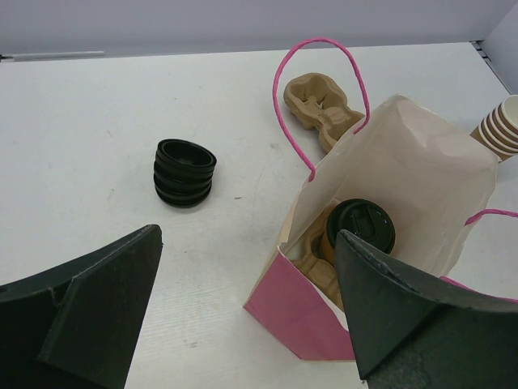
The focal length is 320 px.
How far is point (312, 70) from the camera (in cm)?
69.8
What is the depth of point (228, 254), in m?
0.490
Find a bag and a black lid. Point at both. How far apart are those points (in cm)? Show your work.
Bag: at (407, 161), depth ~ 34.9 cm
Black lid: at (358, 216), depth ~ 40.5 cm
Offset in the image plane ~ 7.3 cm
Depth offset = 40.5 - 34.9 = 5.6 cm
Straight-line distance = sqrt(offset in the image plane**2 + depth offset**2) = sqrt(7.3**2 + 5.6**2) = 9.2 cm
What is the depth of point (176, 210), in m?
0.510
